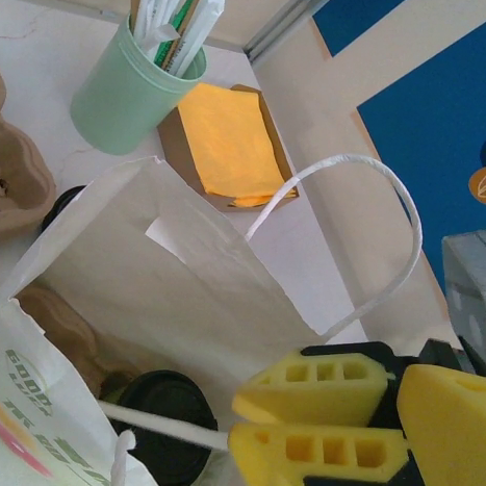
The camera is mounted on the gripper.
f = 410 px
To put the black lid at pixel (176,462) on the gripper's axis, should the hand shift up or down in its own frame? down
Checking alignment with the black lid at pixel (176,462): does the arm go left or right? left
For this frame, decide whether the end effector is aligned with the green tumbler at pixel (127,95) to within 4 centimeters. Nope
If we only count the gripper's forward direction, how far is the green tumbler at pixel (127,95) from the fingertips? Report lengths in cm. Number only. 40.7
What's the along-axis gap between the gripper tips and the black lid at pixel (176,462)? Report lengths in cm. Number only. 12.9
